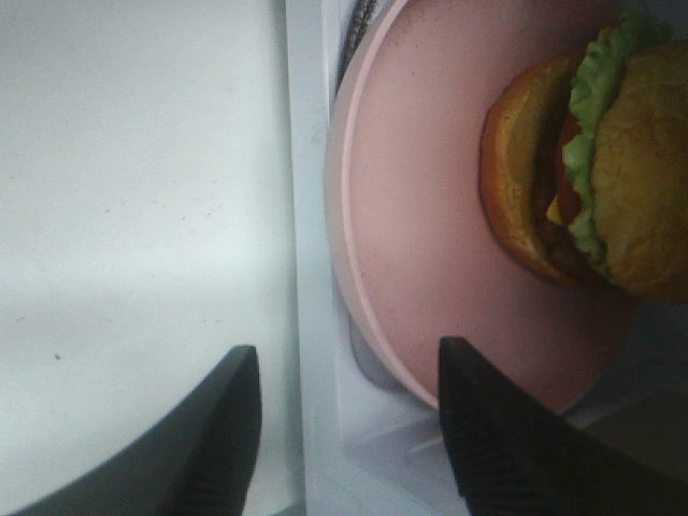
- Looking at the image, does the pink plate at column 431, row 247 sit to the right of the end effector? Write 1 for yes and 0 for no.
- 1
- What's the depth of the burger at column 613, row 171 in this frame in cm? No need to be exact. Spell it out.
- nineteen centimetres
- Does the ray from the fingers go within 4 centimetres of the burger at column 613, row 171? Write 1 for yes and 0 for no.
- 0
